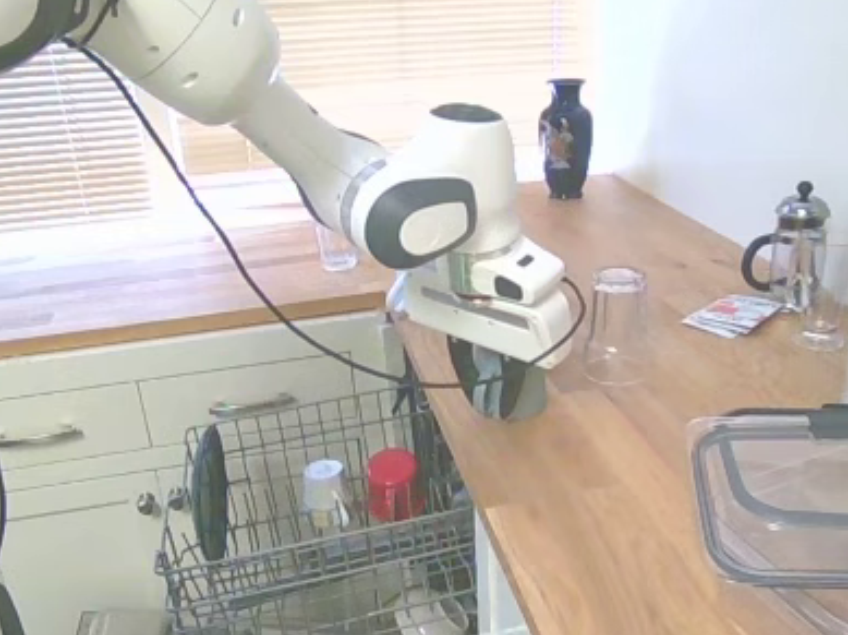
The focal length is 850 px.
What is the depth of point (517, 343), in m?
0.873
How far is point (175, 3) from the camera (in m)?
0.578
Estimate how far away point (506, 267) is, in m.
0.829
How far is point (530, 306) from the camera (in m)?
0.827
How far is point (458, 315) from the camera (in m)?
0.911
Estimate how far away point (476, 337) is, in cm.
90.9
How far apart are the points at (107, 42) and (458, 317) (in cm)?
45.2
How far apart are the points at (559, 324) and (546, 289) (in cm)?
4.1
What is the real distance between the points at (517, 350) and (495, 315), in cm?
4.2
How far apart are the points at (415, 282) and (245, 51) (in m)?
0.369
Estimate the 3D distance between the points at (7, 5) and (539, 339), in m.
0.543
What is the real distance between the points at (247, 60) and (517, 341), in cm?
39.5
